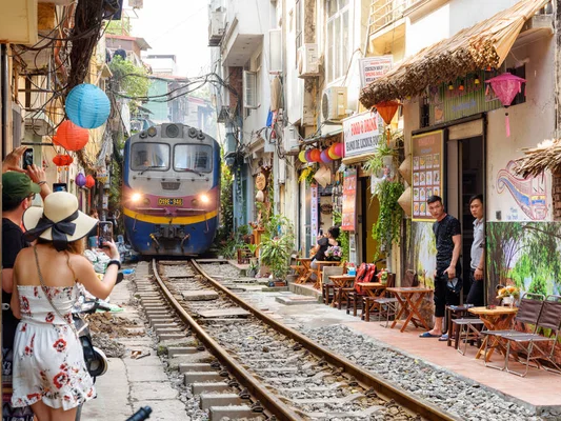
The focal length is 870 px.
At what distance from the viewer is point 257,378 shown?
9.20m

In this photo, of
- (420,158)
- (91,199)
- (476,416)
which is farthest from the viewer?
(91,199)

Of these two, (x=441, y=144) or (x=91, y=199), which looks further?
(x=91, y=199)

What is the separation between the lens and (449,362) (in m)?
9.64

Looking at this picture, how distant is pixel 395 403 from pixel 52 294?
4227mm

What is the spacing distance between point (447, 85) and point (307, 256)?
1162 centimetres

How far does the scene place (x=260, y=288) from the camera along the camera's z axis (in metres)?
20.0

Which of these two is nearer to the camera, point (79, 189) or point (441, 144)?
point (441, 144)

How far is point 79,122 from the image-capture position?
438 inches

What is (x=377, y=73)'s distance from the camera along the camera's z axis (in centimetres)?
1483

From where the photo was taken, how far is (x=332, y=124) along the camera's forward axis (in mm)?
18208

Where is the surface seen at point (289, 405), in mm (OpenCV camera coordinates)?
(87, 1781, 7949)

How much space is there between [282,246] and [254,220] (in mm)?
13752

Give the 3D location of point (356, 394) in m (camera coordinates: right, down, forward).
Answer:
(0.74, 1.79, 8.48)

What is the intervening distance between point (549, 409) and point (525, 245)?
2.84 meters

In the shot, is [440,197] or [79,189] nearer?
[440,197]

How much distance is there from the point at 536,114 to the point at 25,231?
6325 millimetres

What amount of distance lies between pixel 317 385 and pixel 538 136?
358 centimetres

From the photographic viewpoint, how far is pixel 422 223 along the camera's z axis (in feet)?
42.5

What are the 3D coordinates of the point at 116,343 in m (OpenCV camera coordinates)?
(-2.15, 1.75, 11.46)

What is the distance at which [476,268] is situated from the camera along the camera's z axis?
11058 millimetres

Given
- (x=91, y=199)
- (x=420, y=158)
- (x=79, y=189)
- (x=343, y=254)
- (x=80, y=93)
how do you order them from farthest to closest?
(x=91, y=199) → (x=79, y=189) → (x=343, y=254) → (x=420, y=158) → (x=80, y=93)

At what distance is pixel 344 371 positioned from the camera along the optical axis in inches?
377
